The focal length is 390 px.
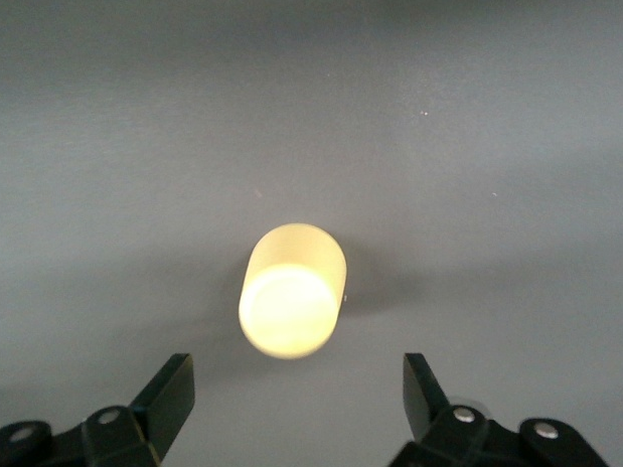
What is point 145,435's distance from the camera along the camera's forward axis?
11.5 cm

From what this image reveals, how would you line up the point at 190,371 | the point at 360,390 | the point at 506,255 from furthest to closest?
1. the point at 360,390
2. the point at 506,255
3. the point at 190,371

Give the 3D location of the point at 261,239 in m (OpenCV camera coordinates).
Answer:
(-0.038, 0.004, 0.294)

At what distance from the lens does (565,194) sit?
29.1cm

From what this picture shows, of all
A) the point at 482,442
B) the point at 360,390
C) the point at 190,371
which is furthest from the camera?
the point at 360,390

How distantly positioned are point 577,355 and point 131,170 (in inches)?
15.07

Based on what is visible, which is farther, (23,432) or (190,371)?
(190,371)

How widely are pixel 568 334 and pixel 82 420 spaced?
409mm

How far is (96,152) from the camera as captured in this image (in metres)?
0.28

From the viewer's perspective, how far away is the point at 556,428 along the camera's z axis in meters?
0.10

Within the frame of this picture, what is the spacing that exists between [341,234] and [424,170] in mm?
77

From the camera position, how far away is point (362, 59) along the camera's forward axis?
0.27m

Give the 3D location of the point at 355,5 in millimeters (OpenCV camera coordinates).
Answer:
(30, -157, 266)

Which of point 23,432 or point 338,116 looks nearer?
point 23,432

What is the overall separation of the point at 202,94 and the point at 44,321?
21.9 cm

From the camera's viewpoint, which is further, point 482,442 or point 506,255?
point 506,255

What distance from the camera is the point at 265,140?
283mm

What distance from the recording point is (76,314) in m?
0.31

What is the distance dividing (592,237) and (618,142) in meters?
0.07

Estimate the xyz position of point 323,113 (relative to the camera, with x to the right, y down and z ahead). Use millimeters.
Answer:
(9, -86, 279)

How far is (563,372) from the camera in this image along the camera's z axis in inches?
12.56

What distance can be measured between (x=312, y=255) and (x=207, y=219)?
9.5cm

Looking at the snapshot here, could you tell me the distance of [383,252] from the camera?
0.982 ft
